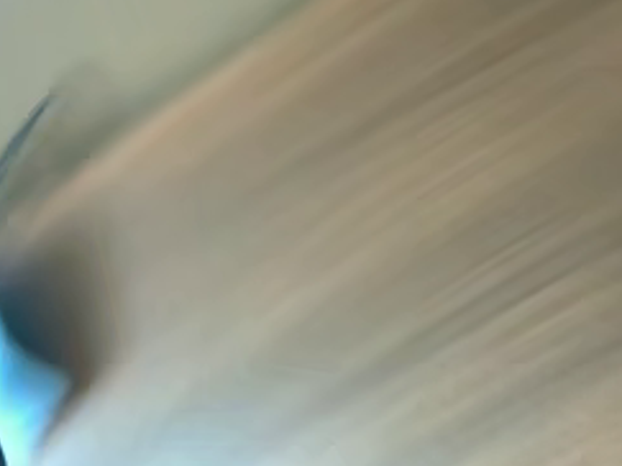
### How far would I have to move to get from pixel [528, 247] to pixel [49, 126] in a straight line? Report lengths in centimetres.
31.4

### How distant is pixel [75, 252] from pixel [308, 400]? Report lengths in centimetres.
19.2

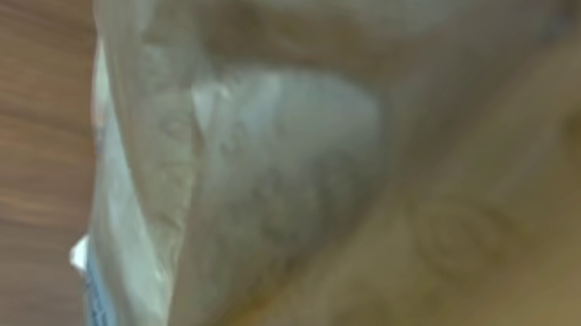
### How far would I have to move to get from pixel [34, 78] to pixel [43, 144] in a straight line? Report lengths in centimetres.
3.6

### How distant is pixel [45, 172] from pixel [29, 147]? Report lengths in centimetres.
1.5

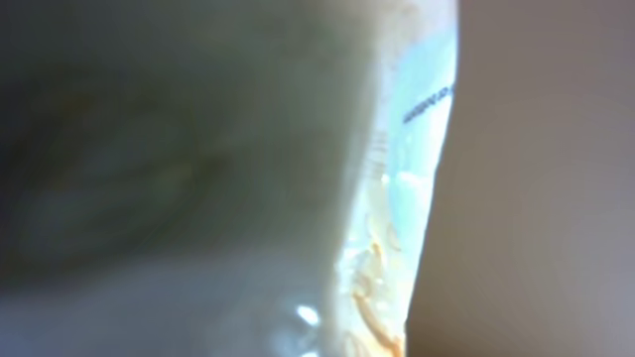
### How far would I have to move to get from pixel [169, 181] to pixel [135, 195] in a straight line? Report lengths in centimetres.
1.2

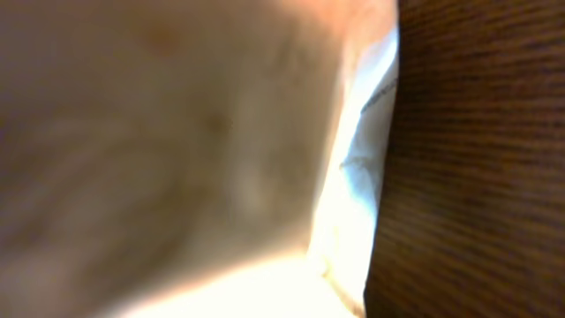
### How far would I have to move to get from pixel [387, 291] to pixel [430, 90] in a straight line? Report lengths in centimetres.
5.1

